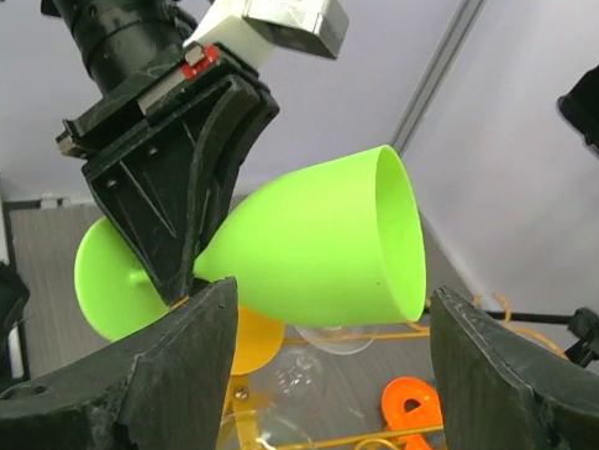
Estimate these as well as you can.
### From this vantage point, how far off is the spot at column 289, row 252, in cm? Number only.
23.1

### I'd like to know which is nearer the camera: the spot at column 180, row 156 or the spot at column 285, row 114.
spot at column 180, row 156

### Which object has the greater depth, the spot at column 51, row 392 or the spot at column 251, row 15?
spot at column 251, row 15

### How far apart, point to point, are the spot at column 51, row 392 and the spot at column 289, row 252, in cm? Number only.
16.1

